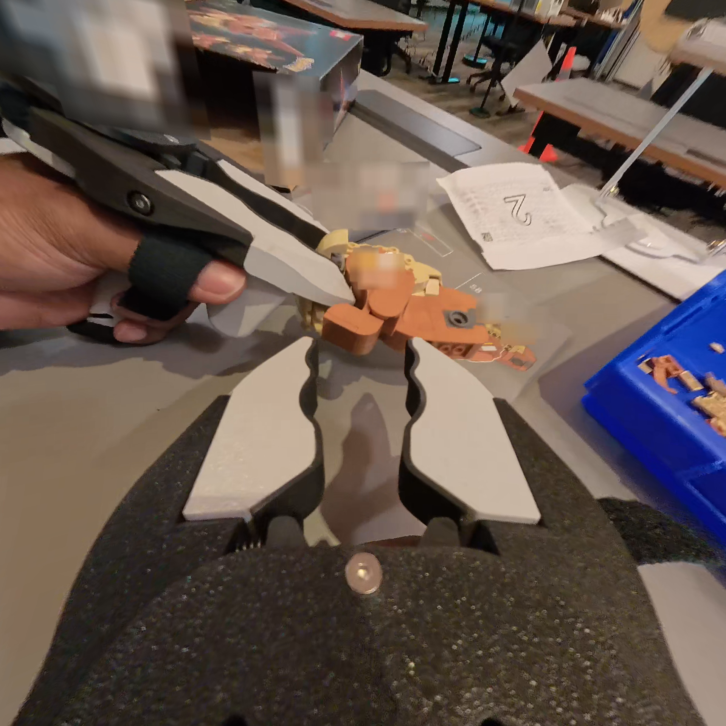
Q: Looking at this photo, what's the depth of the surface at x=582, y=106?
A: The distance between the lens and the surface at x=582, y=106 is 51.1 in.
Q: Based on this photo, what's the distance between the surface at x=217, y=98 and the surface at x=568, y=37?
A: The segment joining the surface at x=217, y=98 and the surface at x=568, y=37 has a length of 218.6 in.
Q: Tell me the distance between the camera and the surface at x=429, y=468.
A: From where the picture was taken, the surface at x=429, y=468 is about 2.8 in away.
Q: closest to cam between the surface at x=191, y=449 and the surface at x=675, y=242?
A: Comparing how far the surface at x=191, y=449 and the surface at x=675, y=242 are from the camera, the nearer is the surface at x=191, y=449.
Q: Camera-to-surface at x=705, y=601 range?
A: The camera sees the surface at x=705, y=601 at a depth of 6.2 in.
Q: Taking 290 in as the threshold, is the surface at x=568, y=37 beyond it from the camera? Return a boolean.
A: false
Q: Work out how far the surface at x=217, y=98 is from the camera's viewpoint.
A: Looking through the camera, the surface at x=217, y=98 is about 16.5 in away.
